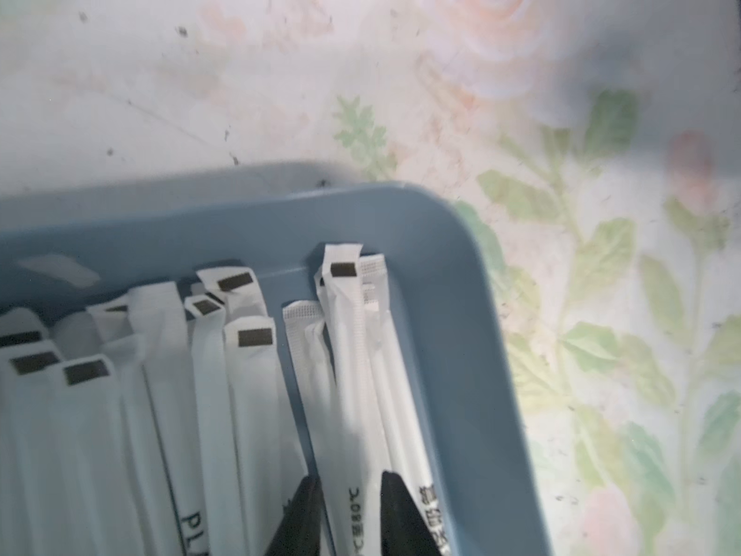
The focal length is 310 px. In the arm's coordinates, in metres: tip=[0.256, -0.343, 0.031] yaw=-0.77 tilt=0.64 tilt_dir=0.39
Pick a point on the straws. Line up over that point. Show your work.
Straws: at (349, 388)
Where the gripper would land: (346, 472)
Gap right in the image ≈ 0.001 m
Gap up in the image ≈ 0.023 m
Image right, in the arm's axes = (cos(yaw), sin(yaw)) = (cos(-0.77), sin(-0.77)) = (0.718, -0.696)
Image up, in the arm's axes = (-sin(yaw), cos(yaw)) = (0.696, 0.718)
Move = gap right * image right + gap up * image up = 0.001 * (0.718, -0.696) + 0.023 * (0.696, 0.718) = (0.017, 0.016) m
Goal = tip + move = (0.256, -0.343) + (0.017, 0.016) = (0.273, -0.327) m
Distance to move = sqrt(0.017^2 + 0.016^2) = 0.023 m
Lined up before the move (within 0.02 m)? 0.023 >= 0.02, so no
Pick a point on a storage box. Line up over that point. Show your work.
Storage box: at (470, 340)
Where the gripper would land: (346, 472)
Gap right in the image ≈ 0.035 m
Gap up in the image ≈ 0.038 m
Image right, in the arm's axes = (cos(yaw), sin(yaw)) = (cos(-0.77), sin(-0.77)) = (0.718, -0.696)
Image up, in the arm's axes = (-sin(yaw), cos(yaw)) = (0.696, 0.718)
Move = gap right * image right + gap up * image up = 0.035 * (0.718, -0.696) + 0.038 * (0.696, 0.718) = (0.052, 0.003) m
Goal = tip + move = (0.256, -0.343) + (0.052, 0.003) = (0.308, -0.340) m
Distance to move = sqrt(0.052^2 + 0.003^2) = 0.052 m
Lined up before the move (within 0.02 m)? 0.052 >= 0.02, so no
